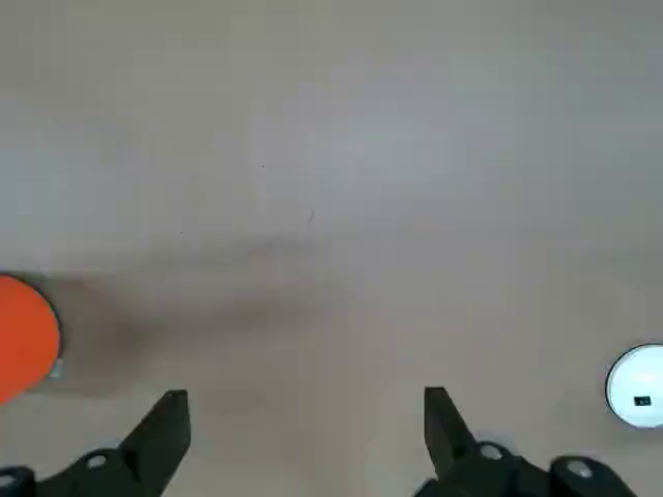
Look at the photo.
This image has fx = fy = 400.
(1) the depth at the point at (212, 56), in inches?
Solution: Around 21.7 inches.
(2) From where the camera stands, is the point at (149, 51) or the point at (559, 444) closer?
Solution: The point at (149, 51).
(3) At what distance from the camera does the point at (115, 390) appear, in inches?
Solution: Around 24.2 inches.
